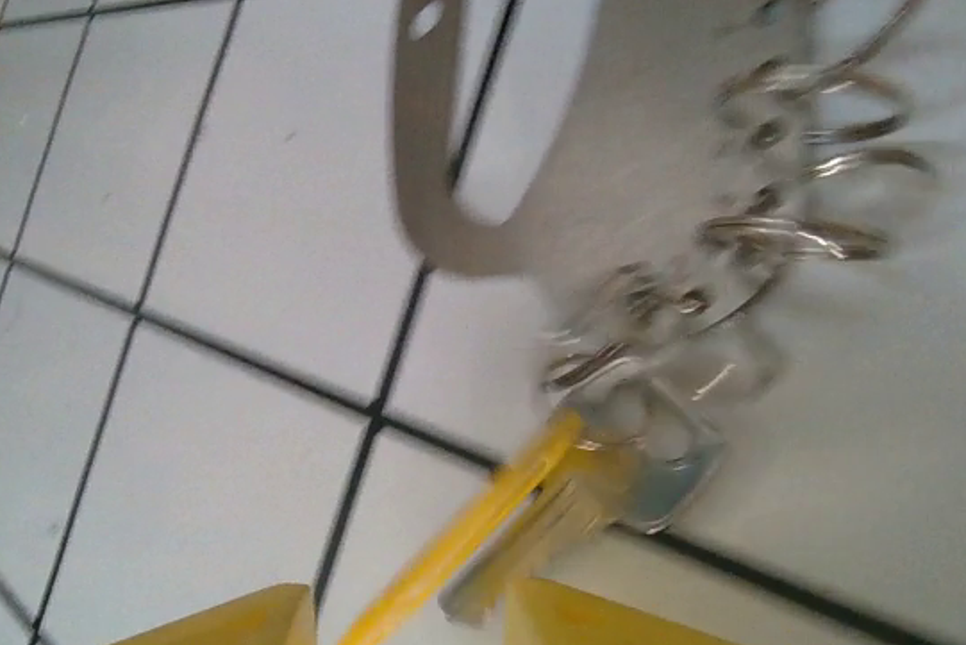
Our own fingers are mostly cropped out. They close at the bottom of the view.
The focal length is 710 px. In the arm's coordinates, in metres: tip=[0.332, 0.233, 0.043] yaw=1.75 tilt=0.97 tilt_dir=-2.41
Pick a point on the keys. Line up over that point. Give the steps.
Keys: pixel (470, 538)
Where the gripper would land: (523, 609)
Gap right in the picture ≈ -0.008 m
Gap up in the picture ≈ 0.012 m
Picture right, in the arm's axes = (cos(yaw), sin(yaw)) = (cos(1.75), sin(1.75)) = (-0.178, 0.984)
Picture up, in the arm's axes = (-sin(yaw), cos(yaw)) = (-0.984, -0.178)
Move = gap right * picture right + gap up * picture up = -0.008 * (-0.178, 0.984) + 0.012 * (-0.984, -0.178) = (-0.010, -0.010) m
Target = tip + move = (0.332, 0.233) + (-0.010, -0.010) = (0.322, 0.223) m
Distance to move = sqrt((-0.010)^2 + (-0.010)^2) = 0.014 m
Already lined up (within 0.02 m)? 0.014 < 0.02, so yes
